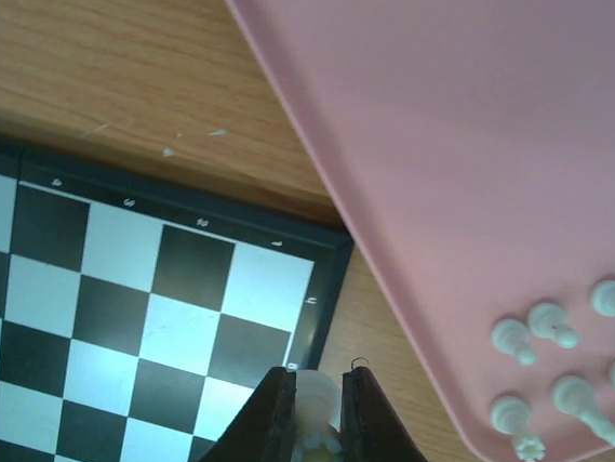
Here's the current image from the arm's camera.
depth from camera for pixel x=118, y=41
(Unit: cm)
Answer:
About 17.9cm.
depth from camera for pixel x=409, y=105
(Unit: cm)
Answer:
About 17.1cm.
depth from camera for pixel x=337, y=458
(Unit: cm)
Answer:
About 8.2cm.
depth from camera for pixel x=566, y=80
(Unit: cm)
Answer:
About 16.4cm.
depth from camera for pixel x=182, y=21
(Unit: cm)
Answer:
About 17.5cm.
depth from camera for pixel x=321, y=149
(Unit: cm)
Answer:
About 17.5cm.
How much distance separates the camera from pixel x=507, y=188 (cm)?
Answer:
About 17.4cm.
